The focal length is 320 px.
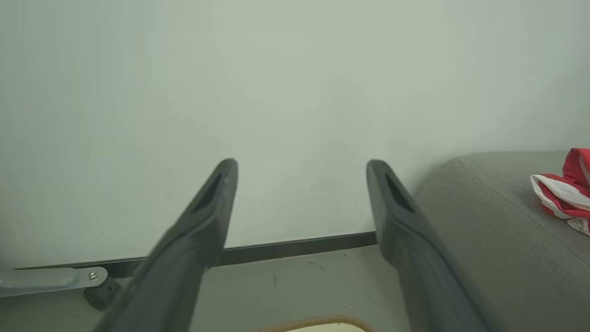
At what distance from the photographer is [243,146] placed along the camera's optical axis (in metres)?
0.616

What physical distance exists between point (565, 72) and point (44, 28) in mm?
1113

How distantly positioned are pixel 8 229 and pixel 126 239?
19.5 cm

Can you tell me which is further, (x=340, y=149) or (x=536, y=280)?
(x=340, y=149)

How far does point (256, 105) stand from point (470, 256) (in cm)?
52.6

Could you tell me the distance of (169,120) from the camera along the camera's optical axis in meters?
0.544

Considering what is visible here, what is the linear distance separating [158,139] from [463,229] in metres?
0.629

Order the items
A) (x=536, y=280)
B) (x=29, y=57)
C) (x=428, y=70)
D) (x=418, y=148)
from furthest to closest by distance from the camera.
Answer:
(x=418, y=148) > (x=428, y=70) > (x=536, y=280) > (x=29, y=57)

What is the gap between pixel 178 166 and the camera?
0.597 meters

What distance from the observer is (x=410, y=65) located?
0.632 m

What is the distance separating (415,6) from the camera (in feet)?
1.849

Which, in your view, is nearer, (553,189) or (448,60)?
(553,189)

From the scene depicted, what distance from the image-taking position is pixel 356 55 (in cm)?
58.4

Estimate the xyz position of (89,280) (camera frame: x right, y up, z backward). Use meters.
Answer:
(-0.388, -0.218, -0.602)

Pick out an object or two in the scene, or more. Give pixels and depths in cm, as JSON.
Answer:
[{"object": "seat", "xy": [506, 249], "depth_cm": 57.3}]

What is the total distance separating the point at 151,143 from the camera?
1.823 feet

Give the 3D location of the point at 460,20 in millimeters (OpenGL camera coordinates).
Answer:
(332, 292, -607)

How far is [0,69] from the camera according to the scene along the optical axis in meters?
0.427
